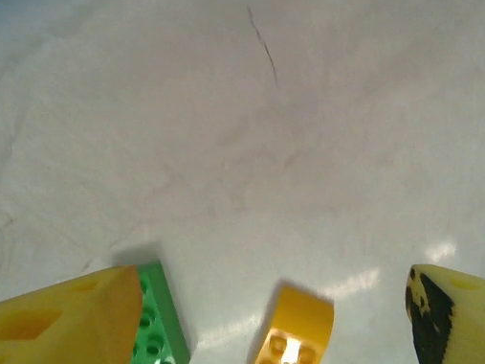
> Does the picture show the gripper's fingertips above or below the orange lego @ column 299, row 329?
In the picture, the gripper's fingertips are above the orange lego @ column 299, row 329.
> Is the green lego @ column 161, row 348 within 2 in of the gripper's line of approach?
No.
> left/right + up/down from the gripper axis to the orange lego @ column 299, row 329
Go 1.6 cm to the right and 10.8 cm down.
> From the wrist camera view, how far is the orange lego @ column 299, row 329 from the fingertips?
Approximately 13.0 cm.
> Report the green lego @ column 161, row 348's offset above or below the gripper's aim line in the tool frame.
The up/down offset of the green lego @ column 161, row 348 from the tool axis, in the tool frame, is 11.7 cm down.
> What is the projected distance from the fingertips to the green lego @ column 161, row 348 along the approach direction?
About 6.5 cm, forward only.
